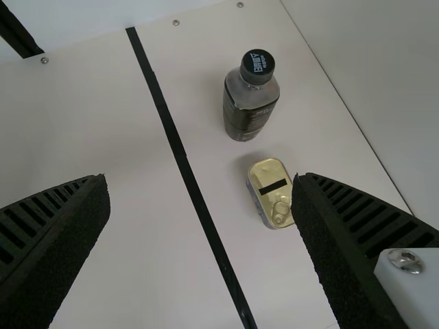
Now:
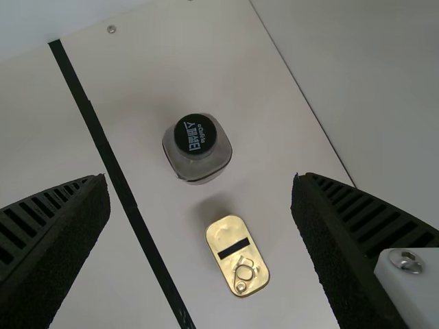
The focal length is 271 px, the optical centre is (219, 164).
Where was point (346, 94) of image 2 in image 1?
[369, 67]
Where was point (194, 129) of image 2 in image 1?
[258, 58]
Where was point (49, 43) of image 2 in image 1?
[126, 29]
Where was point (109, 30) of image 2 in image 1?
[174, 23]
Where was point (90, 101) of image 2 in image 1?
[153, 72]
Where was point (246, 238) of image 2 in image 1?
[284, 179]
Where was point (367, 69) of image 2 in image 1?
[388, 39]
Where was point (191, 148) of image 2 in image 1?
[255, 70]
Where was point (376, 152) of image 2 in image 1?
[396, 113]
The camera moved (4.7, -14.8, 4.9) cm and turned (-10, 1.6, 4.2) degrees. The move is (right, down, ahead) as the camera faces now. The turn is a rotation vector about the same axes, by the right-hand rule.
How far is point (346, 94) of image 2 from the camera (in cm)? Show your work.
Match in image 1: (369, 67)
Lens distortion: small
Corrected for the turn = (369, 67) rotated by (10, -1.6, -4.2) degrees = (362, 0)
Disparity in y = 0 - 94 = -94 px
Pixels from centre = 0 - 164 = -164 px
Depth = (focal length * move down - pixels from centre * move ahead) / disparity = (271 * (-14.8) - (-164) * 4.9) / (-94) = (-4010.8 - (-803.6)) / (-94) = -3207.2 / (-94) = 34.1 cm
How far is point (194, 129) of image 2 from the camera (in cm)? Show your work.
Match in image 1: (258, 58)
Lens distortion: small
Corrected for the turn = (258, 58) rotated by (10, -1.6, -4.2) degrees = (243, -3)
Disparity in y = -3 - 129 = -132 px
Pixels from centre = -3 - 164 = -167 px
Depth = (focal length * move down - pixels from centre * move ahead) / disparity = (271 * (-14.8) - (-167) * 4.9) / (-132) = (-4010.8 - (-818.3)) / (-132) = -3192.5 / (-132) = 24.2 cm
